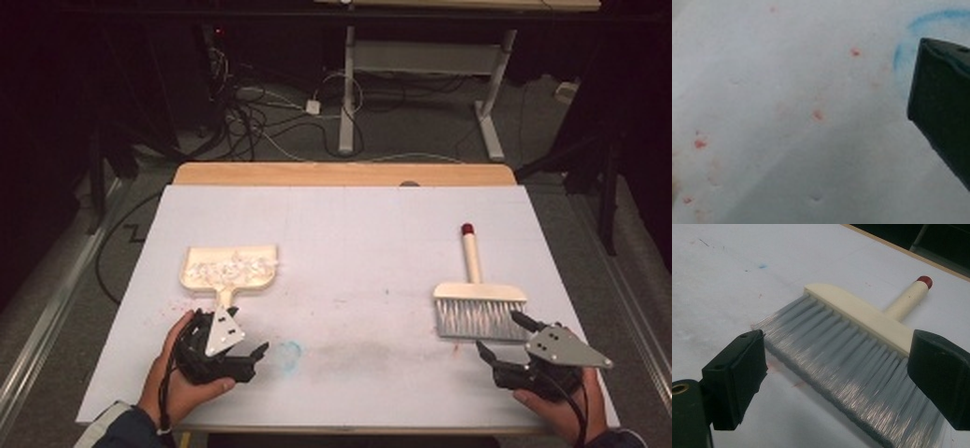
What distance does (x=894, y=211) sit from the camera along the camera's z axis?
125 millimetres

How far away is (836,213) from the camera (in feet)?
0.41

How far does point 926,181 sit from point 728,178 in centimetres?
6.6

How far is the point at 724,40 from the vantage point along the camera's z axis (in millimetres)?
156

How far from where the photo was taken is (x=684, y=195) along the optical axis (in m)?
0.13

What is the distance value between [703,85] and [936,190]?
0.09 m

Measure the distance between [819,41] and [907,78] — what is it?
3.6 centimetres

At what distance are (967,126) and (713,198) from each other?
0.280 feet

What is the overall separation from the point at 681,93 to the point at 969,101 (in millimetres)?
107

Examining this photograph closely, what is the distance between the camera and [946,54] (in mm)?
94

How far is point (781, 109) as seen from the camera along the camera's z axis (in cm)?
14.1

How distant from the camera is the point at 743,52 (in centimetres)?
15.3

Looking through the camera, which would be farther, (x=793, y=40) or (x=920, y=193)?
(x=793, y=40)

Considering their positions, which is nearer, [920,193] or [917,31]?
[920,193]

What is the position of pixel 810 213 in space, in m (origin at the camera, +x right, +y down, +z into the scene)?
(-0.004, 0.033, 0.126)

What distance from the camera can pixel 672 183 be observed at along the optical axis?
133 mm

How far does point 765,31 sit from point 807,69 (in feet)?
0.09

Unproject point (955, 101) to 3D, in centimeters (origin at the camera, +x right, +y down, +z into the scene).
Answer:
(3.0, -0.3, 9.1)

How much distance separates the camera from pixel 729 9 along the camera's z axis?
0.16 meters

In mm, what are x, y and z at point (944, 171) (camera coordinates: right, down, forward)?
(39, 19, 129)
